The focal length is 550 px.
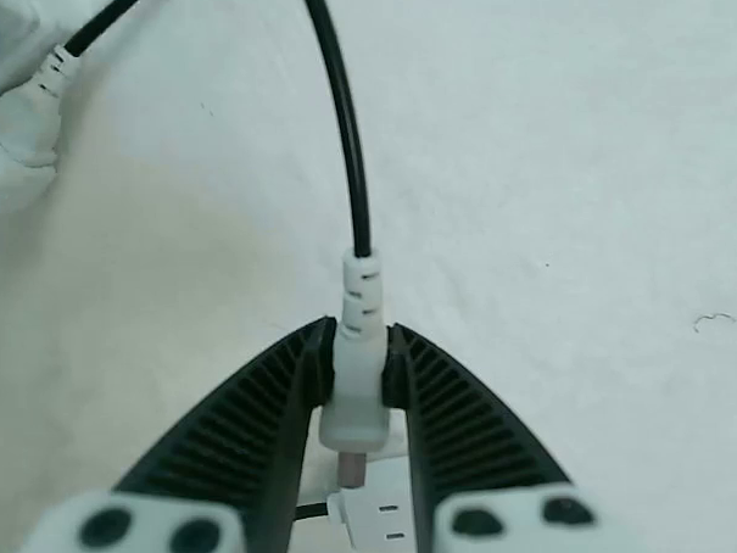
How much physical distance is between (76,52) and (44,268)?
0.08 metres

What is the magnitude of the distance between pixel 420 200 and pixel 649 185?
0.07 m

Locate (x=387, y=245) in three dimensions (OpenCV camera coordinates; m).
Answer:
(0.007, -0.011, 0.193)

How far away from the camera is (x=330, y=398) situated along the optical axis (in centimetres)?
13.2

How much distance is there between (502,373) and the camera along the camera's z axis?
202mm

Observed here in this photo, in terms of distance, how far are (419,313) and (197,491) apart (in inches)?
4.92

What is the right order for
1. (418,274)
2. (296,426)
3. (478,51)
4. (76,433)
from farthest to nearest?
(76,433) > (418,274) > (478,51) > (296,426)

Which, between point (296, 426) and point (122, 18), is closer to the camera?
point (296, 426)

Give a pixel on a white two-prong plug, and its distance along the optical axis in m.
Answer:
(353, 400), 0.131 m

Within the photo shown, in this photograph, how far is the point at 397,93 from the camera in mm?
179

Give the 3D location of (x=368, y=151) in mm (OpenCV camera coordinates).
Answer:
(0, -42, 185)

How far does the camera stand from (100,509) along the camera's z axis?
75 mm

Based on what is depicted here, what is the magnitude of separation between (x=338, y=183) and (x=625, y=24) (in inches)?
4.00

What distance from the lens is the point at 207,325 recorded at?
209 millimetres

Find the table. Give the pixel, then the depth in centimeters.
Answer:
(569, 163), 18.0 centimeters

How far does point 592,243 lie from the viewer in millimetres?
186

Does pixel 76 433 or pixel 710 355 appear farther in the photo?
pixel 76 433

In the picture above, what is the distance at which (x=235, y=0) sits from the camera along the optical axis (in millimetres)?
176

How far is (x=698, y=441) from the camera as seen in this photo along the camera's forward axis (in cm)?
20.2
